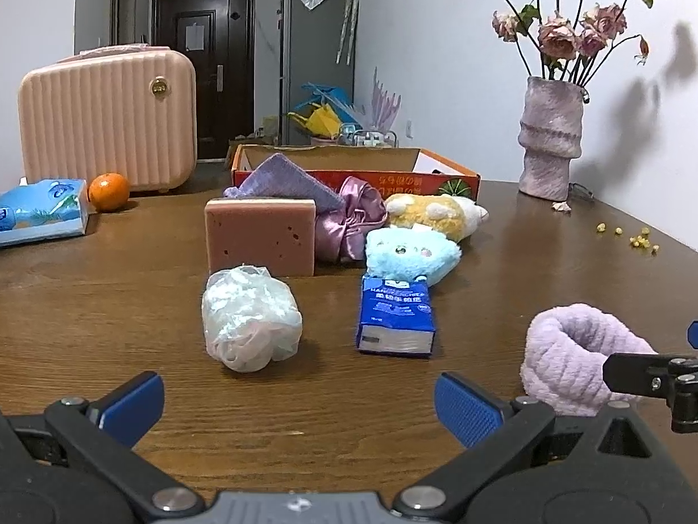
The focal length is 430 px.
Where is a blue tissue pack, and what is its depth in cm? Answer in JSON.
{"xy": [395, 312], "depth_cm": 29.8}
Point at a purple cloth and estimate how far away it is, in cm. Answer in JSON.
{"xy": [342, 230], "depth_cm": 40.8}
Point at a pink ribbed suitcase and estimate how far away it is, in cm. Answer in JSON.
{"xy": [108, 109], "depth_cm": 59.3}
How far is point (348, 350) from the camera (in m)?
0.30
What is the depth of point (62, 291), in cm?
36.7
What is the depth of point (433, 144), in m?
1.78
